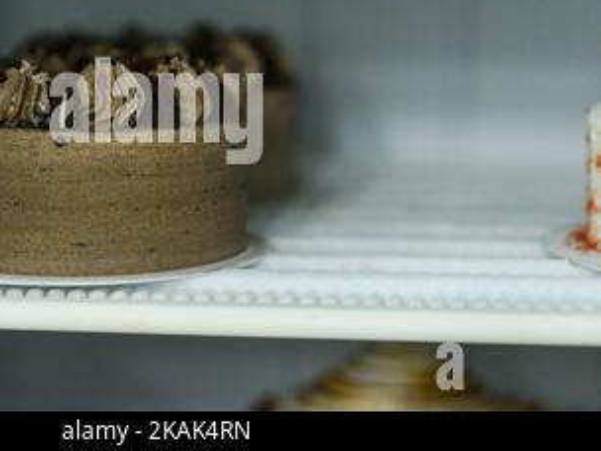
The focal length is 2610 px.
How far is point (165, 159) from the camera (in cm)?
164.7
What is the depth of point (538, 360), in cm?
206.8
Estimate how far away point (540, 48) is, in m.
2.049
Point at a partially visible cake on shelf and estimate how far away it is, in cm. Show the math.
Position in the image: (275, 101)
Edge pixels: (236, 32), (293, 190)
Apparent size = √((293 - 236)² + (190 - 32)²) = 168 px
Real size ≈ 12.5 cm
Distance = focal length × real size / apparent size = 2610 × 12.5 / 168 = 194.2 cm
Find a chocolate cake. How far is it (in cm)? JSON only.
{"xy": [54, 182], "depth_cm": 163.2}
